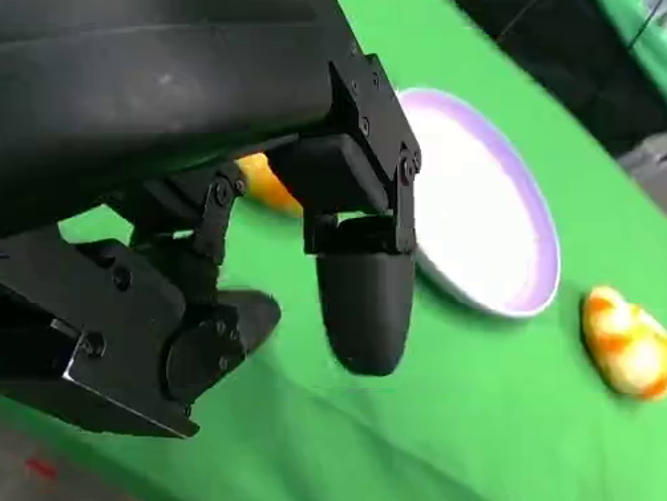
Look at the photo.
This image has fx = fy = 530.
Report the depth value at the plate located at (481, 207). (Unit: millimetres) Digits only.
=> 438
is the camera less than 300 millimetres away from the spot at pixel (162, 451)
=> yes
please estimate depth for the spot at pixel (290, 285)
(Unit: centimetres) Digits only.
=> 28.9
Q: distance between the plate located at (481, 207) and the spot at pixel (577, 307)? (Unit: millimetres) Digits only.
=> 132
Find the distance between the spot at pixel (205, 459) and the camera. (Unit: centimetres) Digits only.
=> 21.9
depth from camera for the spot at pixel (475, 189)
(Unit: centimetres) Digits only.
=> 44.5
